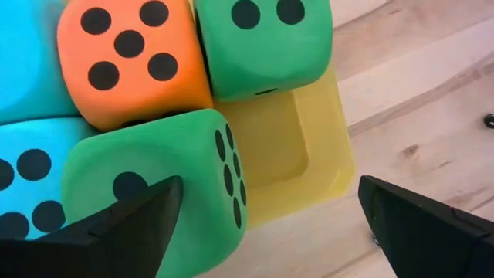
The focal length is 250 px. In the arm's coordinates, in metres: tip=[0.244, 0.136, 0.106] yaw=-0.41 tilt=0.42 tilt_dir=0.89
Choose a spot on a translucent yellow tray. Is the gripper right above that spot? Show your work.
Translucent yellow tray: at (309, 170)
Going straight down, the gripper lands at: (245, 169)
Error right in the picture ≈ 0.061 m
Error up in the picture ≈ -0.001 m
Picture right, in the arm's axes = (cos(yaw), sin(yaw)) = (cos(-0.41), sin(-0.41)) = (0.917, -0.399)
Picture up, in the arm's axes = (-sin(yaw), cos(yaw)) = (0.399, 0.917)
Move = error right × picture right + error up × picture up = 0.061 × (0.917, -0.399) + (-0.001) × (0.399, 0.917) = (0.056, -0.025) m
Target = tip + move = (0.244, 0.136) + (0.056, -0.025) = (0.300, 0.111) m
Length of the move = √(0.056² + (-0.025)²) = 0.061 m
Lined up (within 0.02 m)? 0.061 ≥ 0.02, so no
